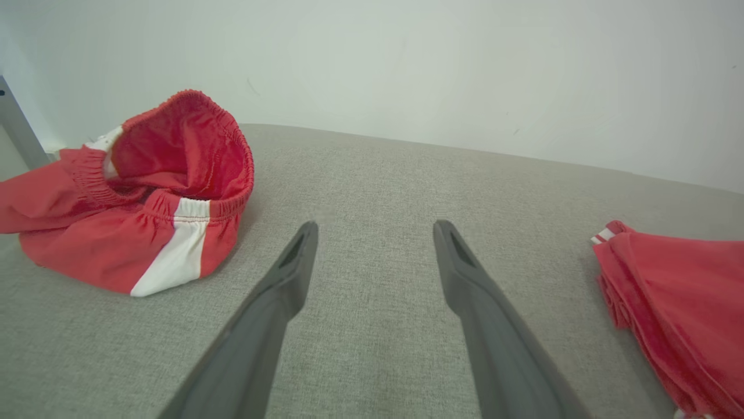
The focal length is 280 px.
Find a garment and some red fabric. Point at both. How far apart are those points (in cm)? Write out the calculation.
Garment: pixel (122, 214), depth ≈ 19.6 cm
Red fabric: pixel (670, 278), depth ≈ 20.5 cm
Difference in the image plane ≈ 40.8 cm
Depth difference = 20.5 − 19.6 = 0.9 cm
Distance = √(difference in the image plane² + depth difference²) = √(40.8² + 0.9²) = 40.8 cm
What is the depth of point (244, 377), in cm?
6.0
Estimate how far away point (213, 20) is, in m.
0.532
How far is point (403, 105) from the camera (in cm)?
59.8
